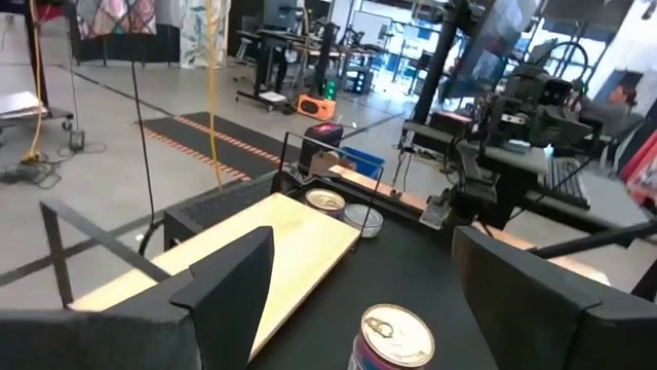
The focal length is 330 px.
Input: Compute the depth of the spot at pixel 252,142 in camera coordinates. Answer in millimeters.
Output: 3238
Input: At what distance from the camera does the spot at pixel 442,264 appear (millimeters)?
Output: 674
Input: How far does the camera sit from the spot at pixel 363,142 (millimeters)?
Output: 3771
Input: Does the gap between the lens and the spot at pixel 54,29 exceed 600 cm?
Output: Nope.
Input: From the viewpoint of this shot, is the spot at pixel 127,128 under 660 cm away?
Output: Yep.
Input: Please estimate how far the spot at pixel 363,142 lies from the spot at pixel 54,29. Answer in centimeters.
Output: 423.2
